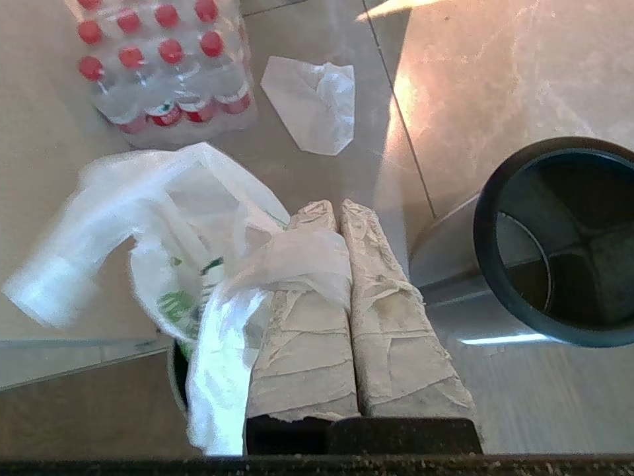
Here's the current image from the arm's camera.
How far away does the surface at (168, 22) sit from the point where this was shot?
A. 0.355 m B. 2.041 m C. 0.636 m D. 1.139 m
C. 0.636 m
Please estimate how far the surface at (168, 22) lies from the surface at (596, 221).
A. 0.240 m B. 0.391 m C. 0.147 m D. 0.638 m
D. 0.638 m
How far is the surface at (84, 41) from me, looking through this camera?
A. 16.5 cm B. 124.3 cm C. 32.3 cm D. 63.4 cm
D. 63.4 cm
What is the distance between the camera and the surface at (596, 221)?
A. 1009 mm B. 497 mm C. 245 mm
B. 497 mm
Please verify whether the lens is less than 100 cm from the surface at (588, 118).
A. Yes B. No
A. Yes
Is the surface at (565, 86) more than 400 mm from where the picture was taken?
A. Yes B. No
A. Yes
